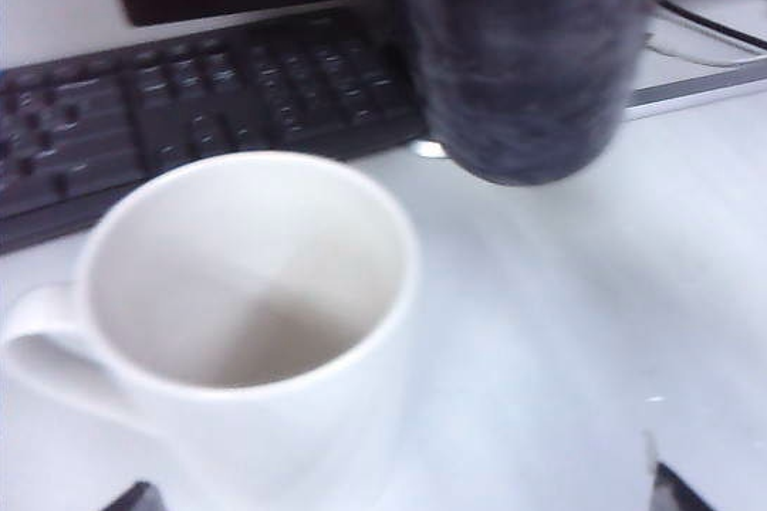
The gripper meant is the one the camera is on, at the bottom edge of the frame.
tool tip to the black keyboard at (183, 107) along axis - 271 millimeters
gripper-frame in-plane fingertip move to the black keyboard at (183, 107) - left: 143 millimeters; down: 29 millimeters
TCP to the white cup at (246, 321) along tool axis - 121 millimeters
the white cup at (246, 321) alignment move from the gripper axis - left: 69 millimeters; down: 59 millimeters
